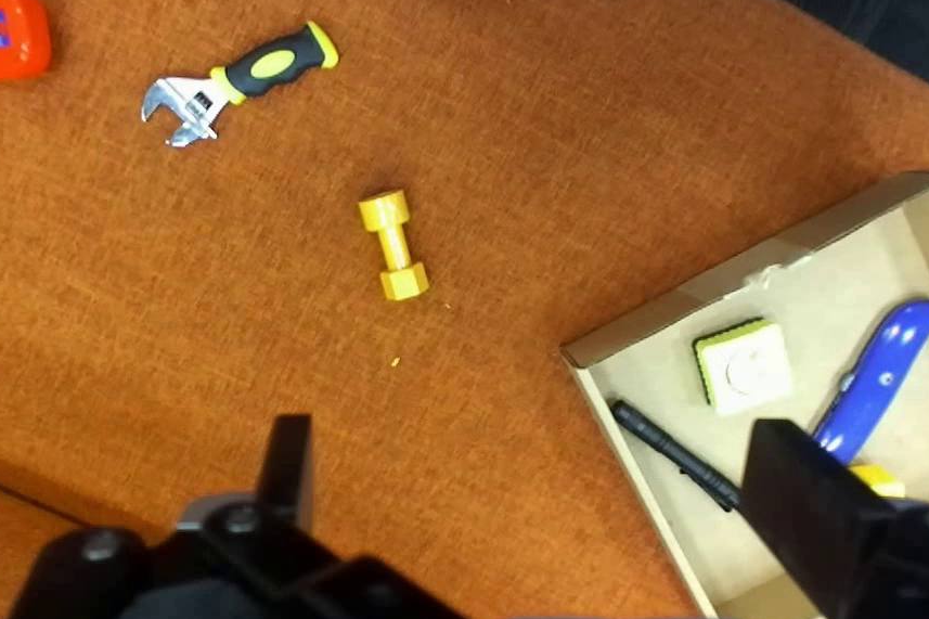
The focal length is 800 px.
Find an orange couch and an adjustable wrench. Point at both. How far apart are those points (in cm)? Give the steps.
Orange couch: pixel (40, 299), depth: about 57.0 cm
Adjustable wrench: pixel (300, 52), depth: about 49.3 cm
Difference in the image plane: about 24.5 cm
Depth difference = 57.0 - 49.3 = 7.7 cm
Straight-line distance = sqrt(difference in the image plane^2 + depth difference^2) = sqrt(24.5^2 + 7.7^2) = 25.7 cm
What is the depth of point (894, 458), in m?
0.56
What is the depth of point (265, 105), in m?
0.52
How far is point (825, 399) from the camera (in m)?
0.55
